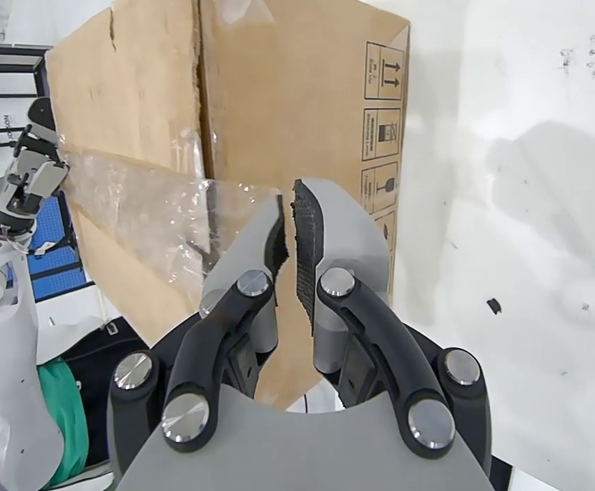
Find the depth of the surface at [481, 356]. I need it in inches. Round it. 10 in.
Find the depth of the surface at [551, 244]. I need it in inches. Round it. 7 in.
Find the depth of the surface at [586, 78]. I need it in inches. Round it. 6 in.
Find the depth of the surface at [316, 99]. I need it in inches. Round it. 7 in.
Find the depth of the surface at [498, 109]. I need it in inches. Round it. 7 in.
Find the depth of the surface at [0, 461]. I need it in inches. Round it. 20 in.
